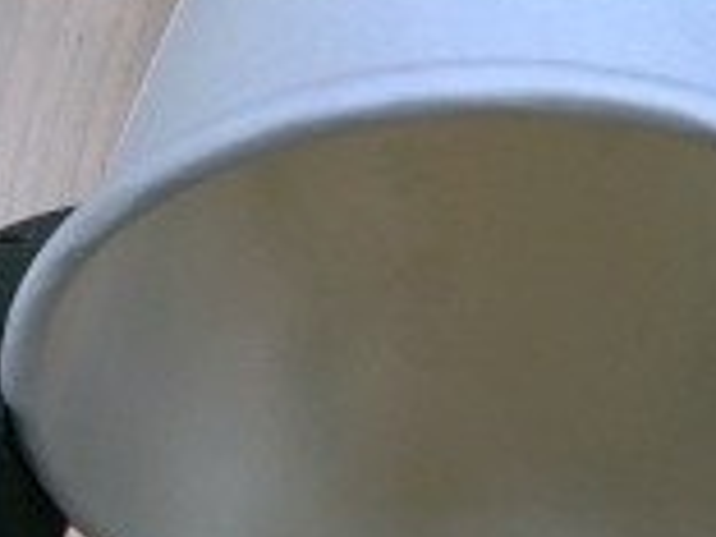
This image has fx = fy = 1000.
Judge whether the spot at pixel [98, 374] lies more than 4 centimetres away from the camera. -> yes
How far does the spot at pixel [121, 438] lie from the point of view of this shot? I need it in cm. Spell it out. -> eight centimetres
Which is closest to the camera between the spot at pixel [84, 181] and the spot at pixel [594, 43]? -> the spot at pixel [594, 43]
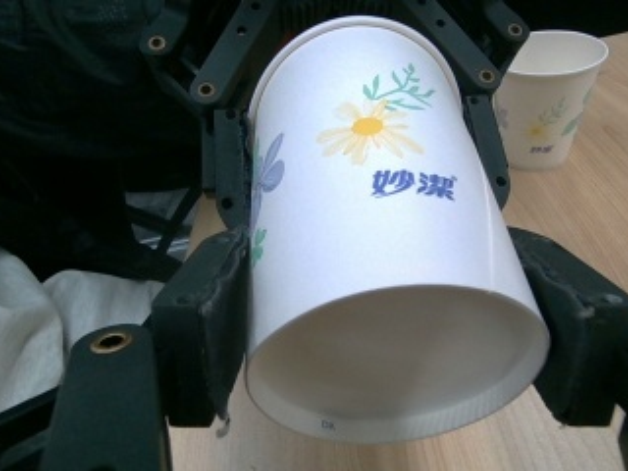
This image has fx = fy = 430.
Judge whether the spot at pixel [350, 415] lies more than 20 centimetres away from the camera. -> no
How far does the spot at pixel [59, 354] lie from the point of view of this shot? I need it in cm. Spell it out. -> twenty-seven centimetres
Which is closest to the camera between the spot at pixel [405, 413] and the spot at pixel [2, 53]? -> the spot at pixel [405, 413]
